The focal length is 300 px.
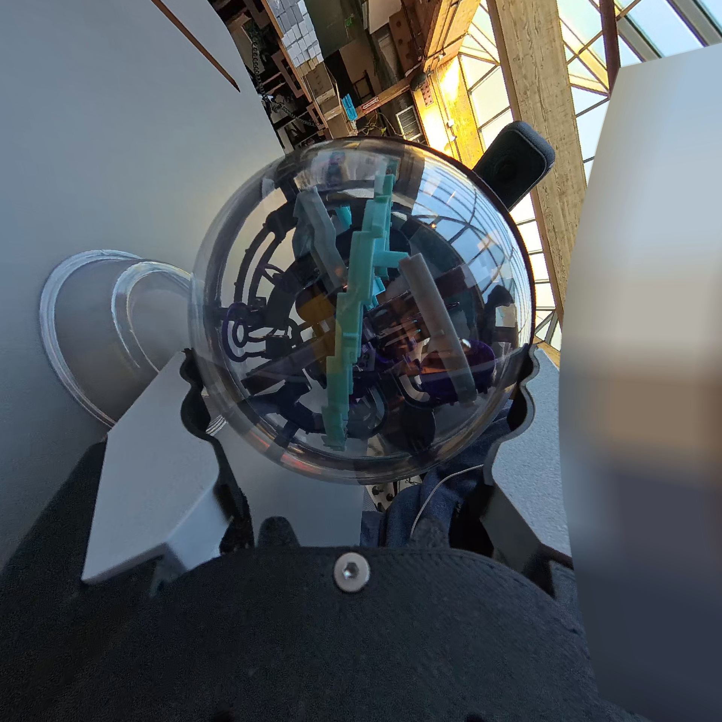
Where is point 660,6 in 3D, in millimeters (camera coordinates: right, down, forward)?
(3938, -4654, 3978)

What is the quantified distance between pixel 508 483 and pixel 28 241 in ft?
0.65

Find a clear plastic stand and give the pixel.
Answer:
(105,332)

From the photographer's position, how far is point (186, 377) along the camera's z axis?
0.343ft

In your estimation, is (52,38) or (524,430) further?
(52,38)

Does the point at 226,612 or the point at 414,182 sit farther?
the point at 414,182

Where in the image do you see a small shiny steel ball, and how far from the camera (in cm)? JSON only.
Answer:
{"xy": [465, 343], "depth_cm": 11.3}

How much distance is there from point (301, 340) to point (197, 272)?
1.90 inches

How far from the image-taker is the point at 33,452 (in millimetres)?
103

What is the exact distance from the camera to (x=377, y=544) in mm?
354

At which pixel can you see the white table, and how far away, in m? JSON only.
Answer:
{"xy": [78, 176], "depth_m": 0.160}

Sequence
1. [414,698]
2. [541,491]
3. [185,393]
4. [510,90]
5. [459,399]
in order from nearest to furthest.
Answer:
[414,698] < [541,491] < [185,393] < [459,399] < [510,90]

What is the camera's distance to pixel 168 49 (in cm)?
31.8

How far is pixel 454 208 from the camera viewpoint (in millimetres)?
115

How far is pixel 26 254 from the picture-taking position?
4.86 inches

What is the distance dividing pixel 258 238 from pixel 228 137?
39.3 cm

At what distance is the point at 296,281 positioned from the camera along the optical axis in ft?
0.36

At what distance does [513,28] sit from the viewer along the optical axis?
3.31 m

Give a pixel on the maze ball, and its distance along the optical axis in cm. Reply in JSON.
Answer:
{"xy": [359, 308], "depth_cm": 10.1}

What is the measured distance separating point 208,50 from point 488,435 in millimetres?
680

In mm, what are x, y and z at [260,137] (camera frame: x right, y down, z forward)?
(-180, -401, 543)
